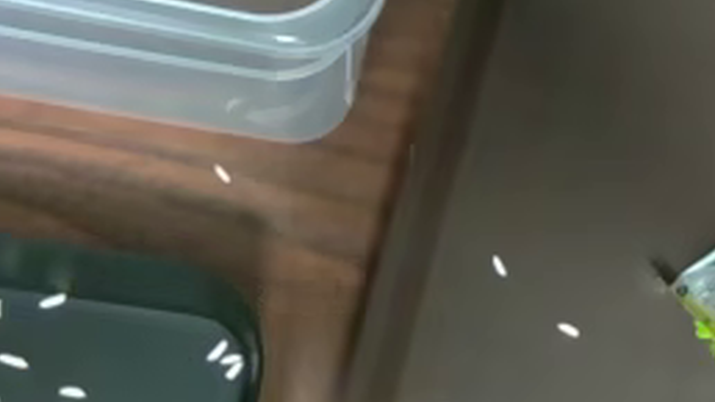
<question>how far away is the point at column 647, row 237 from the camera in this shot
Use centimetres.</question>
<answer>Depth: 27.5 centimetres.</answer>
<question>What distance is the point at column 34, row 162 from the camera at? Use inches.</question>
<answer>Close to 11.4 inches.</answer>
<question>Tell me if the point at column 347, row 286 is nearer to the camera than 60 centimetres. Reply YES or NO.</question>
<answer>YES</answer>
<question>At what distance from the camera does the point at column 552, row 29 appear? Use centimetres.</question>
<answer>Close to 29.4 centimetres.</answer>
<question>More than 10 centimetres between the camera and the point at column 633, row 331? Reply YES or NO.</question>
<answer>YES</answer>
